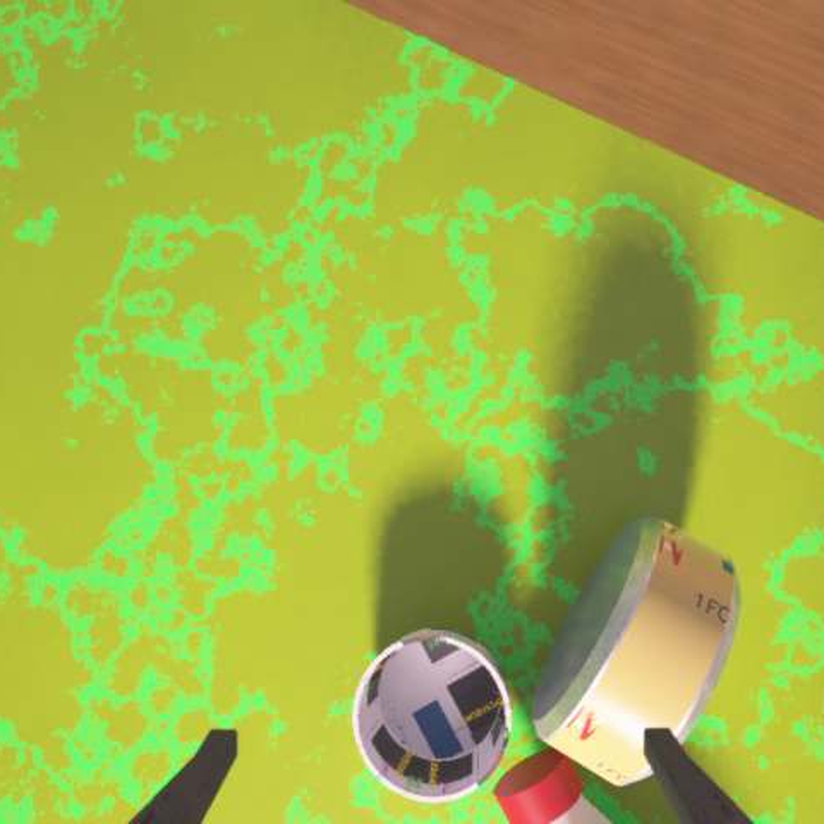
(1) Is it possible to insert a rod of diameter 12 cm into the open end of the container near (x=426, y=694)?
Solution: No
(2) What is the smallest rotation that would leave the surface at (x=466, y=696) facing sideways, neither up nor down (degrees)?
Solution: 90
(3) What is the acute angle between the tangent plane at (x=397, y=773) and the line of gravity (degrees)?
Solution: 3
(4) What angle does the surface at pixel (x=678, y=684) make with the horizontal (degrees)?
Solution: 1
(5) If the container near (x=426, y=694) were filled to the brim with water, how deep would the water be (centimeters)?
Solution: 3
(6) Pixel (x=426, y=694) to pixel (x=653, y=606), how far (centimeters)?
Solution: 12
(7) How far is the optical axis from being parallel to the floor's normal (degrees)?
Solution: 10
